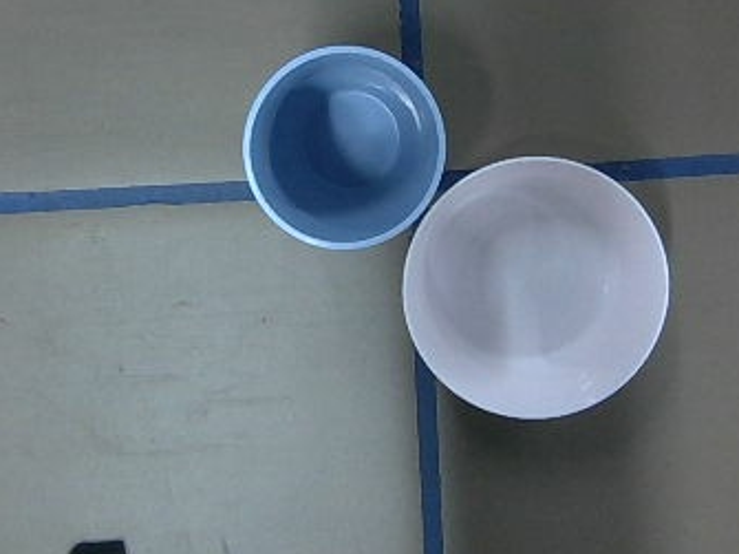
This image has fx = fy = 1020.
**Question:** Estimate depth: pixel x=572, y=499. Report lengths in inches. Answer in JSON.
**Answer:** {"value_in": 20.7}

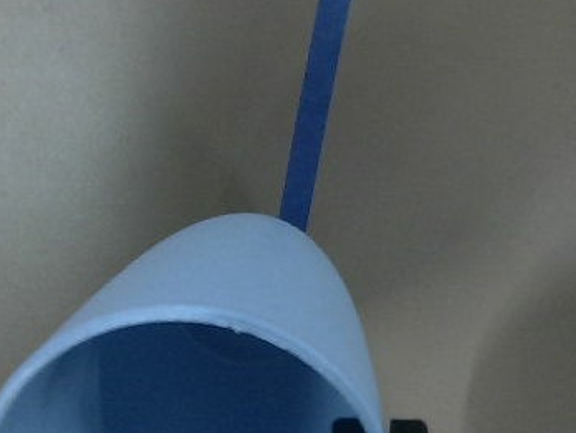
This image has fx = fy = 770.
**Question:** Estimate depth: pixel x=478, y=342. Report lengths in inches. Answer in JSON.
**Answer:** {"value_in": 10.6}

